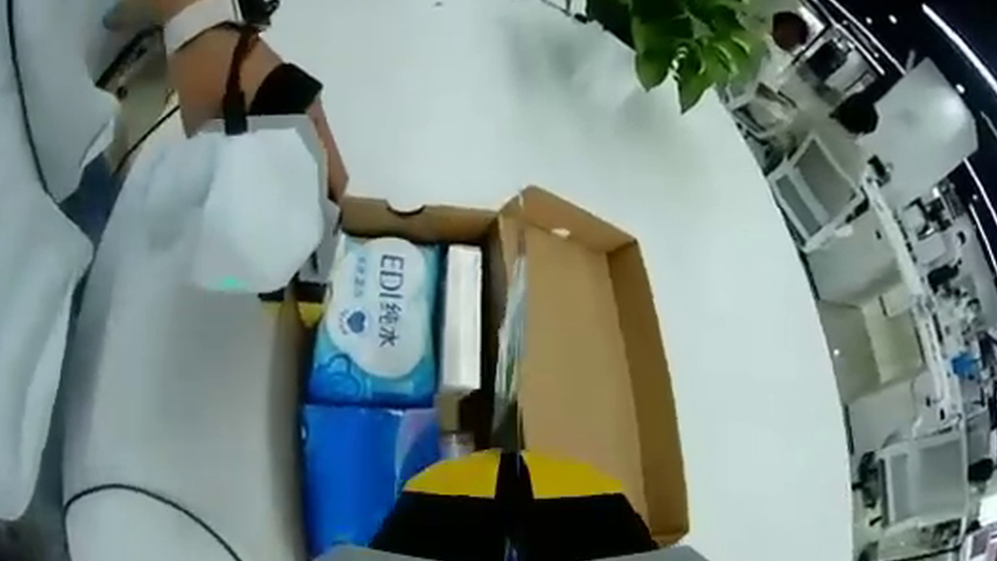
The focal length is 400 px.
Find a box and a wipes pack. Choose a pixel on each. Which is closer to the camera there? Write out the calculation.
Box: at (597, 405), depth ≈ 31.5 cm
Wipes pack: at (376, 348), depth ≈ 26.7 cm
Depths: 26.7 < 31.5
Closer to the camera: wipes pack
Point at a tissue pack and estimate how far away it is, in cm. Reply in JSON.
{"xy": [363, 452], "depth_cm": 23.4}
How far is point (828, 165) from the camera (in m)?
1.560
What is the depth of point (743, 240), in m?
0.637
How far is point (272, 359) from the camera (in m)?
0.289
